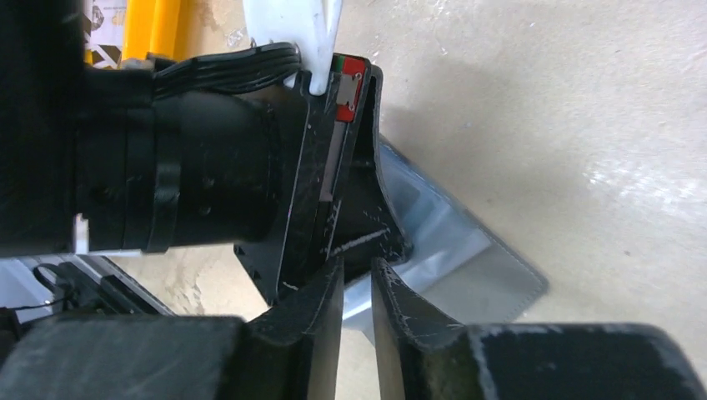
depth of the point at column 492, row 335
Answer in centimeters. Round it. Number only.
3

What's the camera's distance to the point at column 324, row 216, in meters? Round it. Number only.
0.13

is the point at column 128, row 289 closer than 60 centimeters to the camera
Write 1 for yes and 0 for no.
1

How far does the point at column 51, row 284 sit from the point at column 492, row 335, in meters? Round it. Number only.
0.55

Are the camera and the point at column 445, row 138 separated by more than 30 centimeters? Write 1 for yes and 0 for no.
0

